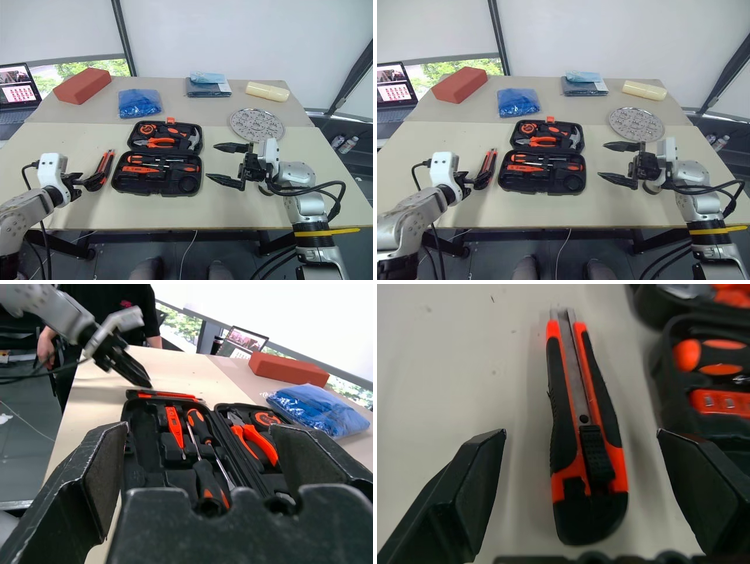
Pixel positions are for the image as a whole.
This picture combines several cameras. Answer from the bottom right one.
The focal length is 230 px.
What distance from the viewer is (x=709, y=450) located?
72mm

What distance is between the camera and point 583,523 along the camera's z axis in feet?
0.315

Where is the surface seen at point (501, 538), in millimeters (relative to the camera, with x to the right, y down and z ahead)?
(-27, 49, 100)

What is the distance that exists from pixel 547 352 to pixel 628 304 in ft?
0.307

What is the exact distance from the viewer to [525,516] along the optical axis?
0.105m

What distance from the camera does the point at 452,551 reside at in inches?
2.43

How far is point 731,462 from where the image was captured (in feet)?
0.220

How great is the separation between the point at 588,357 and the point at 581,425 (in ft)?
0.152

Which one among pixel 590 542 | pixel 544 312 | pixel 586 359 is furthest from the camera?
pixel 544 312

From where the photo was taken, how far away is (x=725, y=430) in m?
0.125

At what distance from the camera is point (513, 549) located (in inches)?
3.90

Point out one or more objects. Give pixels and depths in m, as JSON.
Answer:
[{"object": "black-and-orange utility knife", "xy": [581, 453], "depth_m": 0.108}]

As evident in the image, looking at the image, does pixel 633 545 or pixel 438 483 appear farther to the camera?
pixel 633 545

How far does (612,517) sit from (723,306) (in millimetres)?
168

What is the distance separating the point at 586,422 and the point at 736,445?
8.6cm

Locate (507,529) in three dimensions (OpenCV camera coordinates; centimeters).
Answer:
(-2.5, 4.6, 10.2)

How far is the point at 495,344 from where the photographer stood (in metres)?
0.146

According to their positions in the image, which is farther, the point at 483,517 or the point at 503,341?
the point at 503,341
